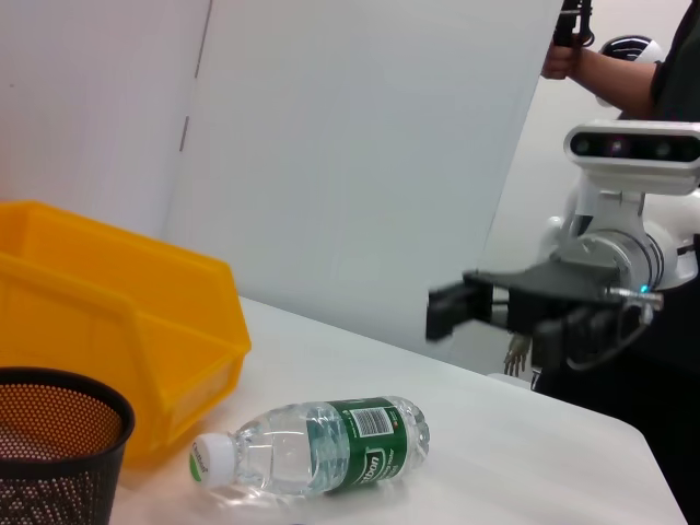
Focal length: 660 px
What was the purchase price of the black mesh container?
The purchase price of the black mesh container cannot be determined from the photo.
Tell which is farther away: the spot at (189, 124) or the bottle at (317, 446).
spot at (189, 124)
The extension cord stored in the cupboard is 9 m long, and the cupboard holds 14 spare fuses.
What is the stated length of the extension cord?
9 m
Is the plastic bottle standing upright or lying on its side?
The plastic bottle is lying on its side.
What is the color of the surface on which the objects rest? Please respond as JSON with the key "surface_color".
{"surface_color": "white"}
